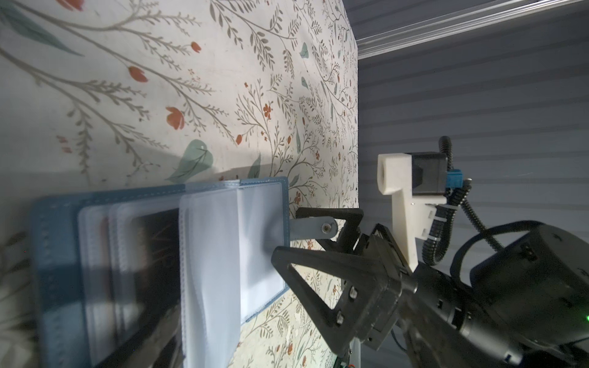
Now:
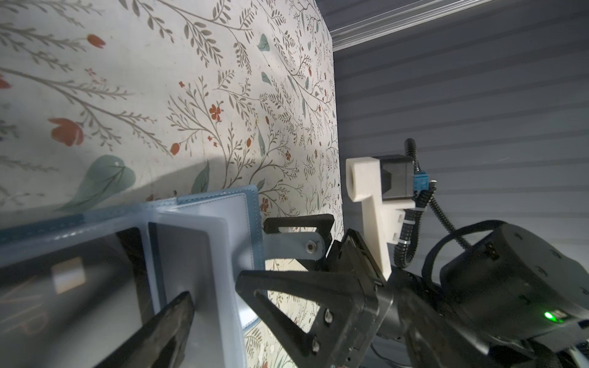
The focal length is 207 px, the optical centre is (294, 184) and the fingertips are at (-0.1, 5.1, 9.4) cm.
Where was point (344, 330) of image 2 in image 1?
[367, 306]
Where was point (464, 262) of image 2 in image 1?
[497, 262]
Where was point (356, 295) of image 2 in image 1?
[380, 275]
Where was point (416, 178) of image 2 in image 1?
[450, 175]
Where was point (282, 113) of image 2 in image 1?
[314, 115]
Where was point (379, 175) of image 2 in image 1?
[410, 170]
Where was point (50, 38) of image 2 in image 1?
[170, 45]
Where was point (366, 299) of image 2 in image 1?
[389, 280]
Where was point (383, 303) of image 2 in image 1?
[406, 289]
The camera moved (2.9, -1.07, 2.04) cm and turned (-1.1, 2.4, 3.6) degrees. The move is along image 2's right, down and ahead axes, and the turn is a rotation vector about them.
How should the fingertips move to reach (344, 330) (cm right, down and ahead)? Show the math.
Match in image 1: (367, 306)
Lens distortion: small
Without the rotation = (367, 306) rotated by (1.1, -2.4, -3.6) degrees = (364, 295)
Parallax in y = 295 - 330 = -35 px
Pixels from centre = 295 - 184 = 111 px
Depth = (focal length · move down - pixels from centre · move ahead) / parallax = (207 · (-1.07) - 111 · 2.04) / (-35) = (-221.49 - 226.44) / (-35) = -447.93 / (-35) = 12.8 cm
Right of the camera ≈ 3.1 cm
Down from the camera ≈ 8.5 cm
Offset = (right, down, depth) - fingertips = (3.1, 8.5, 12.8) - (-0.1, 5.1, 9.4) = (3.2, 3.4, 3.4) cm
Between the fingers? no
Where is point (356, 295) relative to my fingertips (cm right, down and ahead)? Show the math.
Match in image 1: (380, 275)
Lens distortion: small
Without the rotation = (380, 275) rotated by (1.1, -2.4, -3.6) degrees = (375, 264)
Parallax in y = 264 - 295 = -31 px
Pixels from centre = 264 - 184 = 80 px
Depth = (focal length · move down - pixels from centre · move ahead) / parallax = (207 · (-1.07) - 80 · 2.04) / (-31) = (-221.49 - 163.2) / (-31) = -384.69 / (-31) = 12.4 cm
Right of the camera ≈ 3.7 cm
Down from the camera ≈ 6.2 cm
Offset = (right, down, depth) - fingertips = (3.7, 6.2, 12.4) - (-0.1, 5.1, 9.4) = (3.8, 1.1, 3.0) cm
Between the fingers? no
